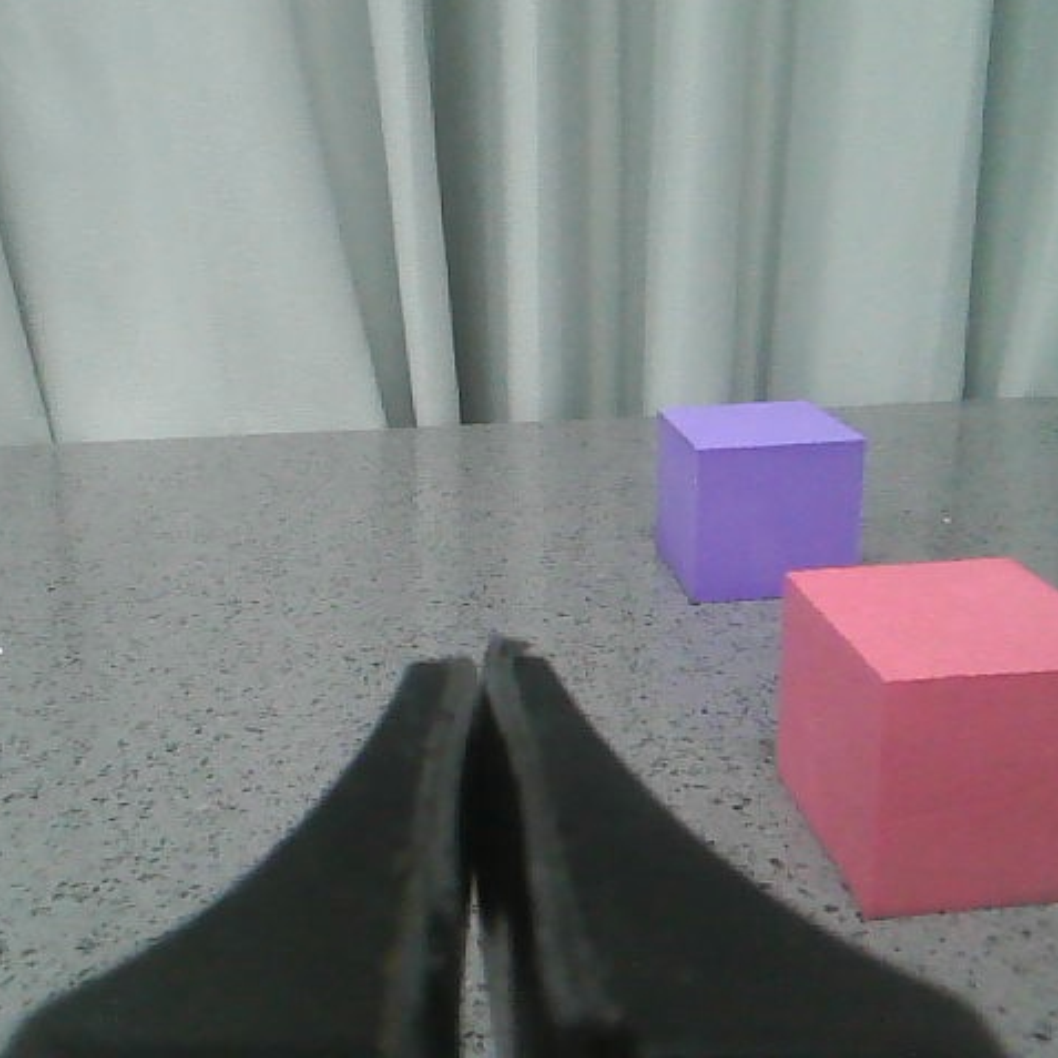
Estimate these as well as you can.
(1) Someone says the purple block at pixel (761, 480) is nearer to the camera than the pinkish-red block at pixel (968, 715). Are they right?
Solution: No
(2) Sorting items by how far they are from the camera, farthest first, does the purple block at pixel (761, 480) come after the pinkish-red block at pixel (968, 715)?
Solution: No
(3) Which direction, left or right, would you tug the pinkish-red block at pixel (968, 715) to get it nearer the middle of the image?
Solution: Left
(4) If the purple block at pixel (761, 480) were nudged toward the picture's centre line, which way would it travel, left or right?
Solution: Left
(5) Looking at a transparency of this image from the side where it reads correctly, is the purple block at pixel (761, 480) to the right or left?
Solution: Right
